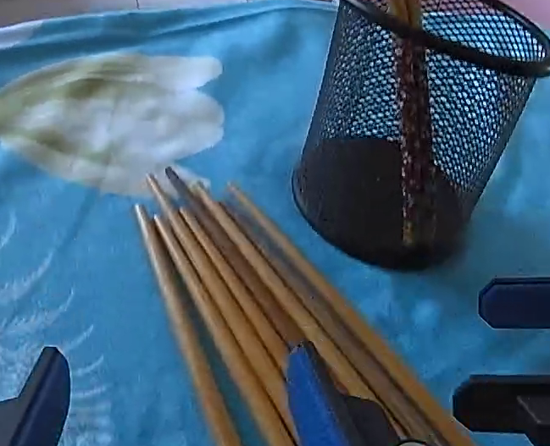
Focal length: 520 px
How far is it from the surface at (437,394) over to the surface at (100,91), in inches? About 8.6 inches
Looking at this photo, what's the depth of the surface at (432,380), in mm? About 176 millimeters
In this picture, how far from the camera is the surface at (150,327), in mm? About 169 millimeters
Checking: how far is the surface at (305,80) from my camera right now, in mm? About 302 millimeters
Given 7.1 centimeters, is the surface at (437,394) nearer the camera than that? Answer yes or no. No
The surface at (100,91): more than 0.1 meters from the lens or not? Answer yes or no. Yes
